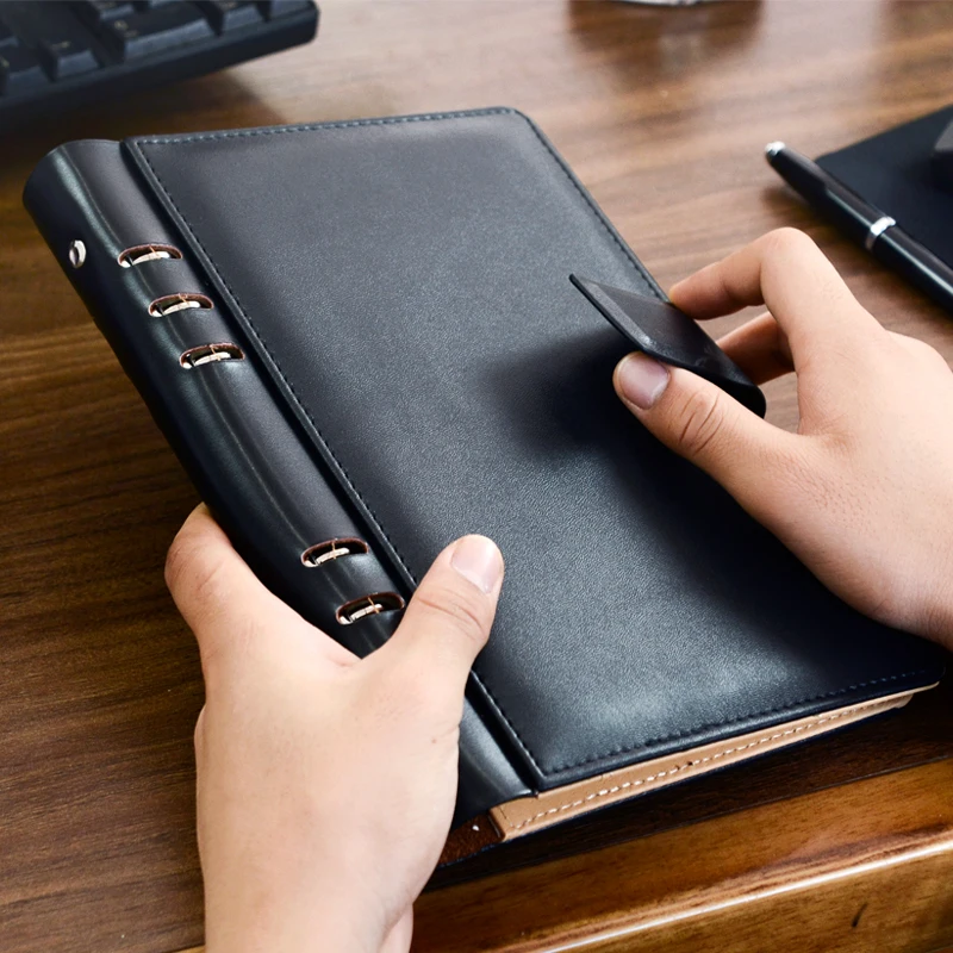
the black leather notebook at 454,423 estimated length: 21.8 cm
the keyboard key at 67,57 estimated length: 2.0 cm
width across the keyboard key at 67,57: 1.3 cm
